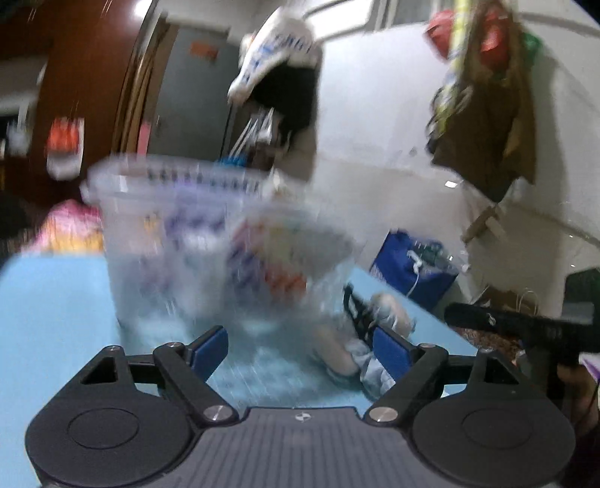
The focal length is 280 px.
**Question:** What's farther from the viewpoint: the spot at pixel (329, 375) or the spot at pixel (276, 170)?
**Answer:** The spot at pixel (276, 170).

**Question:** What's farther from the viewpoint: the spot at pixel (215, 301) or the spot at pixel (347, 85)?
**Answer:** The spot at pixel (347, 85).

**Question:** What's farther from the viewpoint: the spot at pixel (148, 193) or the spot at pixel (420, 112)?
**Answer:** The spot at pixel (420, 112).

